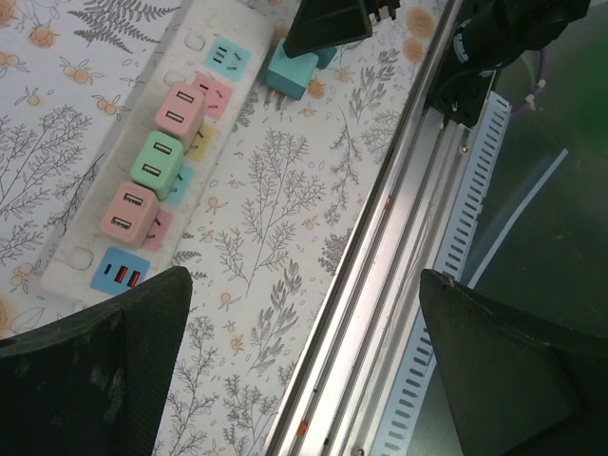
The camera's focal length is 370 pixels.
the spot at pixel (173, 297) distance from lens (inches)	5.1
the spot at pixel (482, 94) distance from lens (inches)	17.8
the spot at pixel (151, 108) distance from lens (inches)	12.2
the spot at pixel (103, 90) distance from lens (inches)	12.9
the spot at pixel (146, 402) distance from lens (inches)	4.3
